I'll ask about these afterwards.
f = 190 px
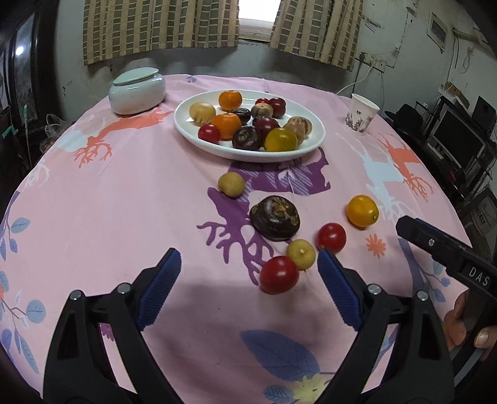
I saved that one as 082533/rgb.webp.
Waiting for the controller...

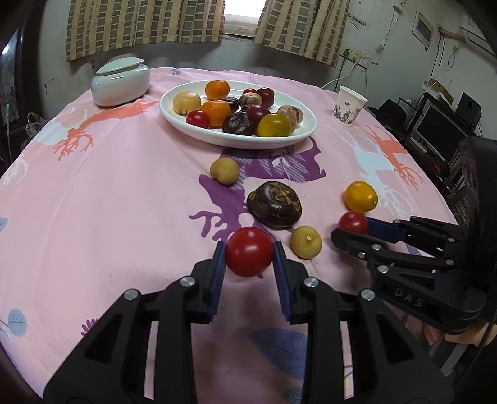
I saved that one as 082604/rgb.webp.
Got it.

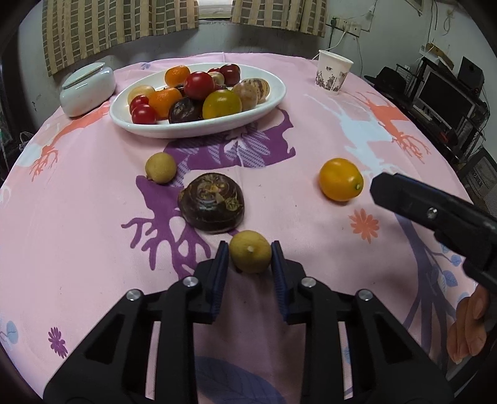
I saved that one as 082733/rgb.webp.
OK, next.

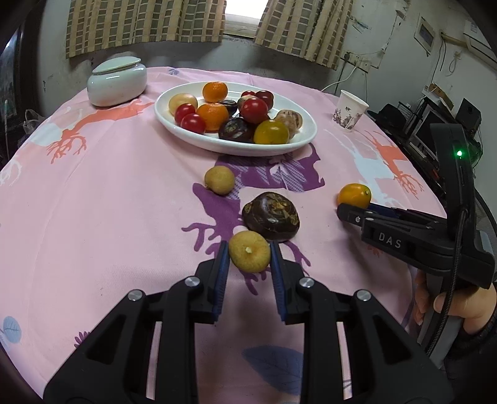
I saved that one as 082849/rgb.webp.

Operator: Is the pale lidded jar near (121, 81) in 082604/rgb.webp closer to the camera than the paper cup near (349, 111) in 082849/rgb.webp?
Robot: yes
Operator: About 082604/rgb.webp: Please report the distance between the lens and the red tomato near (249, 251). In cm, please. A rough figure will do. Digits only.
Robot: 11
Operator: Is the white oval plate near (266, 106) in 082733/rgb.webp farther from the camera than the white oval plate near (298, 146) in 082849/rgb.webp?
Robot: no
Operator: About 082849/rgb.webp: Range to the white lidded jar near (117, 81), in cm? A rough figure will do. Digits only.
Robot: 24
